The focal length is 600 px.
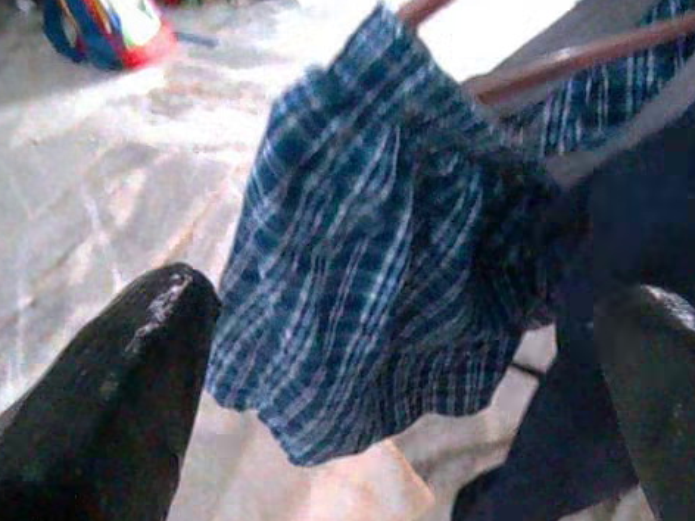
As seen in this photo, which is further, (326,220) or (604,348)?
(326,220)

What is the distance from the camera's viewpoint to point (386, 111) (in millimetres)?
202

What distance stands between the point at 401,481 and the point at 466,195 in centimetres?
69.8

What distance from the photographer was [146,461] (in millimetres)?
71

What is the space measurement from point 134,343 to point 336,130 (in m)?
0.14

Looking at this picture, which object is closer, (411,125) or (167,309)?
(167,309)

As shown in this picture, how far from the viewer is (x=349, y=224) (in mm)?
225

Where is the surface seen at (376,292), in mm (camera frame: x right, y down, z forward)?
(12, 13, 239)

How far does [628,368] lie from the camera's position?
90 mm

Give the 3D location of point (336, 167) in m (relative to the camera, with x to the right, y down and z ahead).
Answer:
(-0.004, -0.032, 0.211)

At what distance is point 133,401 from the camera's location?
6.8 centimetres

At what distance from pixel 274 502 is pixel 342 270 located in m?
0.68

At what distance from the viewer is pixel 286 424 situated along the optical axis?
289 millimetres

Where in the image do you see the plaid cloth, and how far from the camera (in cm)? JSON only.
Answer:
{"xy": [387, 249], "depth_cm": 23.3}

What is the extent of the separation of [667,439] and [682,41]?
224mm

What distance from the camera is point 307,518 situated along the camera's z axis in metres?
0.80

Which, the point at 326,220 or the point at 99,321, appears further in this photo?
the point at 326,220

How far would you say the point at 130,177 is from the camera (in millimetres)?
1319
